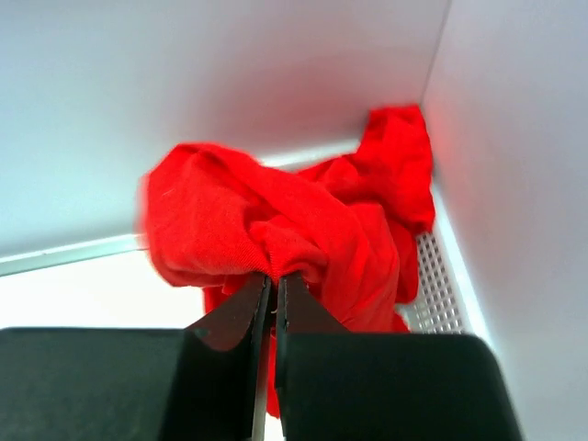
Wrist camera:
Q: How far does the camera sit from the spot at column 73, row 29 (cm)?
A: Approximately 25.2 cm.
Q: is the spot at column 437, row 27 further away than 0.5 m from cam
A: No.
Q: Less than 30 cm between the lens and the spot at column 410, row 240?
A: No.
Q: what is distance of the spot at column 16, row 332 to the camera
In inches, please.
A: Approximately 1.3 in.
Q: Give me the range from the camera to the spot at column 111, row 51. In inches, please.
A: Approximately 10.7 in.
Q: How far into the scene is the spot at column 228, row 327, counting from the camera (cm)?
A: Approximately 7.7 cm.
